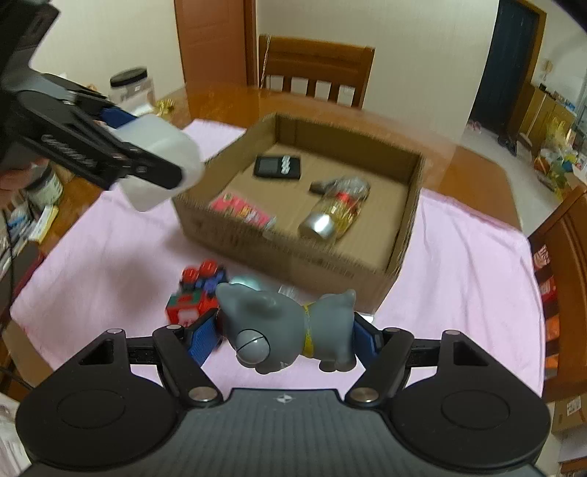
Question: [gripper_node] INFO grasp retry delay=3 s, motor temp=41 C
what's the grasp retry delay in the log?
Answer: 3 s

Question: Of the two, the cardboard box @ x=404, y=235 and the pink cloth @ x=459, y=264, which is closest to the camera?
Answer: the cardboard box

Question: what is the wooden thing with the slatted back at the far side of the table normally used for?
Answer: sitting on

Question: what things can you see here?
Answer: there's an open box with a few small items in it, some red and blue blocks, a table with a pale pink cover, a wooden chair and a black robot gripper.

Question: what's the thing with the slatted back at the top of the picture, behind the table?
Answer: it's a wooden chair.

